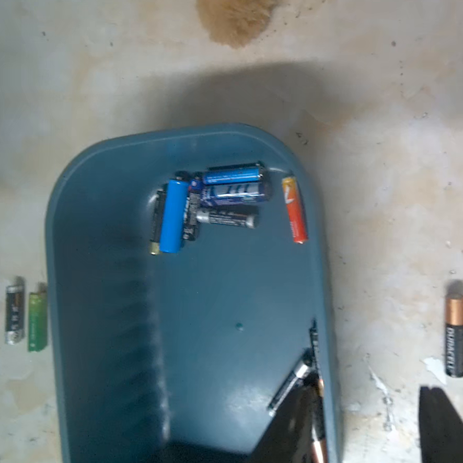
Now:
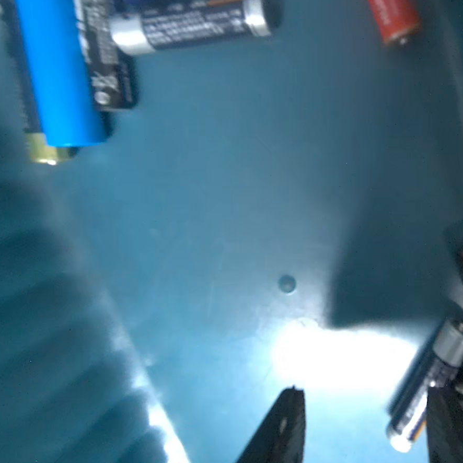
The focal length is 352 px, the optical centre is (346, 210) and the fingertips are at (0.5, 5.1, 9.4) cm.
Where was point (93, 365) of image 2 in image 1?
[142, 347]
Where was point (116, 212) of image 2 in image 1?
[173, 279]
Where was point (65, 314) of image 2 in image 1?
[139, 319]
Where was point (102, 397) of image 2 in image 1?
[141, 364]
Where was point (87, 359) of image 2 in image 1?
[141, 343]
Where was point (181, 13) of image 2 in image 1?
[224, 215]
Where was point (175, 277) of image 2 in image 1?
[190, 313]
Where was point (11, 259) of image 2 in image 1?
[128, 291]
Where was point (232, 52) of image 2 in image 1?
[239, 230]
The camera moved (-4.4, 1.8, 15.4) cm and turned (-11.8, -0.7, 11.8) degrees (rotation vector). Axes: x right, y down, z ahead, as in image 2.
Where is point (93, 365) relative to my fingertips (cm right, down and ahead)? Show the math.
Same point in image 1: (142, 347)
Lens distortion: small, but non-square pixels can throw off triangulation
Depth ≈ 11.4 cm
Right of the camera ≈ -8.2 cm
Down from the camera ≈ 4.7 cm
Offset = (right, down, depth) - fingertips = (-8.2, 4.7, 11.4) - (0.5, 5.1, 9.4) = (-8.7, -0.4, 2.0) cm
Between the fingers? no
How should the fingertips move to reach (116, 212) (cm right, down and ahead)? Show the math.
Same point in image 1: (173, 279)
Lens distortion: small
With the camera's turn undone = (173, 279) rotated by (11.8, 0.7, -11.8) degrees = (193, 238)
Parallax in x = 193 - 116 = 77 px
Pixels from centre = 193 - 346 = -153 px
Depth = (focal length × move right - pixels from centre × move ahead) / parallax = (352 × (-4.4) - (-153) × 15.4) / 77 = (-1548.8 - (-2356.2)) / 77 = 807.4 / 77 = 10.5 cm
Right of the camera = (x - centre x) × depth / focal length = (116 - 346) × 10.5 / 352 = -6.9 cm
Down from the camera = (y - centre y) × depth / focal length = (212 - 210) × 10.5 / 352 = 0.1 cm
Offset = (right, down, depth) - fingertips = (-6.9, 0.1, 10.5) - (0.5, 5.1, 9.4) = (-7.4, -5.0, 1.1) cm
Between the fingers? no
